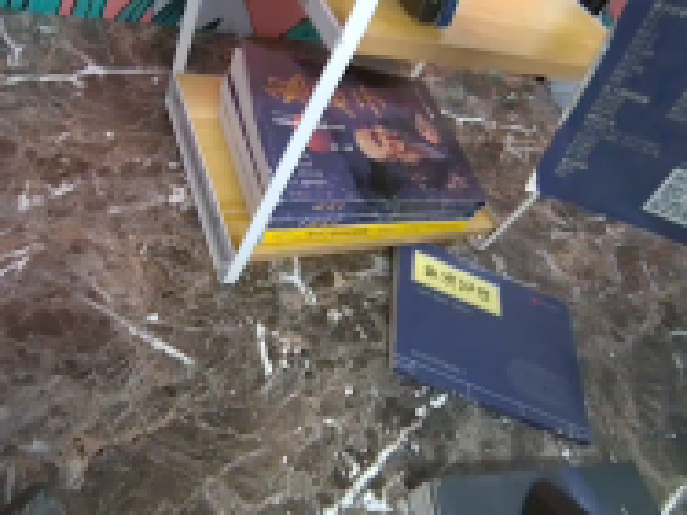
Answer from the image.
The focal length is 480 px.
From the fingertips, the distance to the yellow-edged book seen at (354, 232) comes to 12in.
